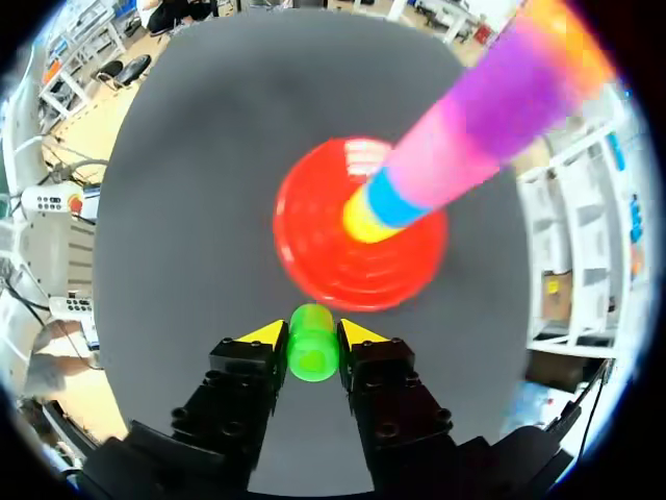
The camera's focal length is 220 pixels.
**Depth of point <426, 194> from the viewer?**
It's roughly 0.096 metres from the lens.

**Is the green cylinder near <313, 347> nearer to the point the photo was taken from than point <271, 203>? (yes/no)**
yes

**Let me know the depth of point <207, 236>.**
0.199 metres from the camera.

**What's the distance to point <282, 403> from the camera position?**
Estimated at 0.182 metres.

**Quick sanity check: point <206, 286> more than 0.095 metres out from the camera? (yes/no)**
yes

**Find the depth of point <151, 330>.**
That's 0.178 metres.

